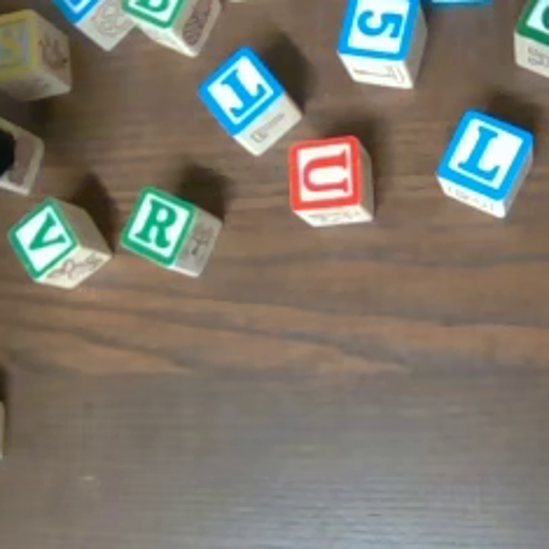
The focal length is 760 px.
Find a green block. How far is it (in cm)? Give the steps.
Pixel: (164, 218)
Opposite edges: (143, 256), (173, 196)
Span in the image = sqrt((173 - 143)**2 + (256 - 196)**2) = 67 px
Real span ~ 3.0 cm
Depth = focal length * real span / span in the image = 760 * 3.0 / 67 = 34.0 cm
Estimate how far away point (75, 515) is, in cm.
38.0
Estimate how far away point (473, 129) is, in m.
0.31
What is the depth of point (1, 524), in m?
0.39
